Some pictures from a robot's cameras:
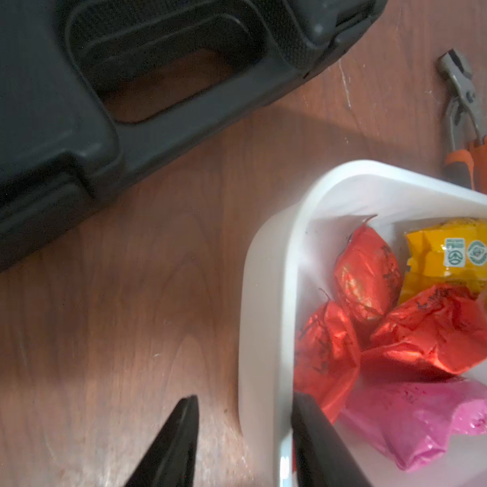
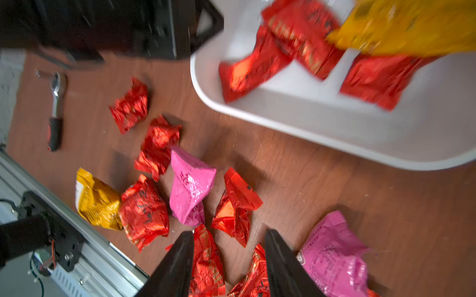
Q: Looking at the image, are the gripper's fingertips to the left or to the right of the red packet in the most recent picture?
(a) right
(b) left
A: a
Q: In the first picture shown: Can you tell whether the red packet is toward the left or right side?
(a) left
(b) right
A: b
